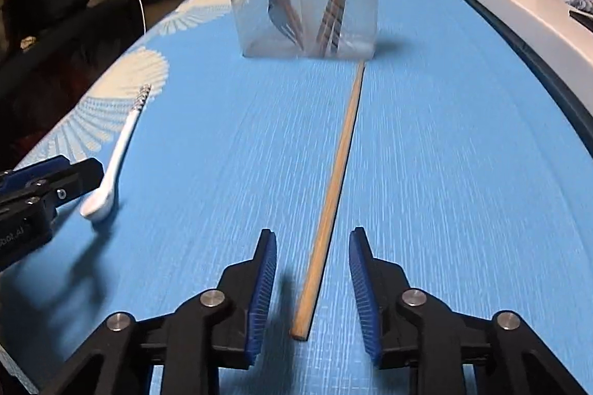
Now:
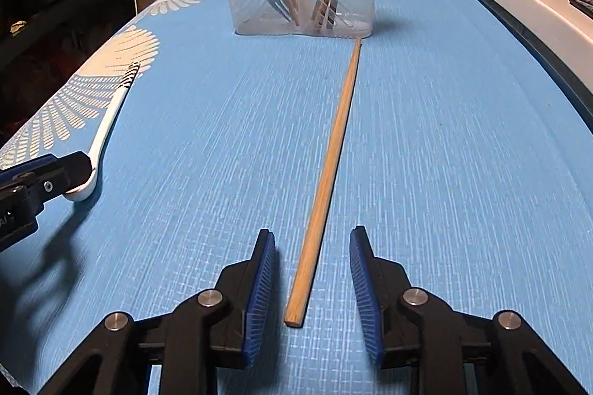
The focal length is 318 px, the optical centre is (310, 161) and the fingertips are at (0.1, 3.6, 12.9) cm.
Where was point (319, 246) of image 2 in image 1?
[322, 269]
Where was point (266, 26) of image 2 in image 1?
[272, 49]
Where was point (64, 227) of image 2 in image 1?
[88, 251]
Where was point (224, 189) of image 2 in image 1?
[236, 216]
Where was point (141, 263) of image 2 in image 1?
[161, 284]
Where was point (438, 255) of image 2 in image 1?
[430, 275]
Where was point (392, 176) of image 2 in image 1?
[390, 201]
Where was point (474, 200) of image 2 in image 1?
[466, 223]
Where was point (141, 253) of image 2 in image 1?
[161, 275]
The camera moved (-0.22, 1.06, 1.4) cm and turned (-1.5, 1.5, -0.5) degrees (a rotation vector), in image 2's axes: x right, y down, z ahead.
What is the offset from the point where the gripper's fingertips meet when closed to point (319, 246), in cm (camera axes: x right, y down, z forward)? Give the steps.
Same point in image 1: (322, 269)
Lens distortion: too large to triangulate
Depth by eye ≈ 12.9 cm
Right of the camera = (x - centre x) × depth / focal length = (319 - 310) × 12.9 / 318 = 0.4 cm
Down from the camera = (y - centre y) × depth / focal length = (246 - 161) × 12.9 / 318 = 3.4 cm
From the fingertips = (right, down, depth) - fingertips = (0.4, 3.4, 12.9) - (0.1, 3.6, 12.9) = (0.3, -0.2, 0.0) cm
If I closed now, would that point be between the fingertips? yes
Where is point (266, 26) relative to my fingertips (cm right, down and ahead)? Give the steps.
Same point in image 1: (272, 49)
Lens distortion: too large to triangulate
Depth by eye ≈ 29.1 cm
Right of the camera ≈ -4.4 cm
Down from the camera ≈ -13.4 cm
From the fingertips = (right, down, depth) - fingertips = (-4.4, -13.4, 29.1) - (0.1, 3.6, 12.9) = (-4.5, -17.0, 16.2) cm
If I closed now, would that point be between the fingertips? no
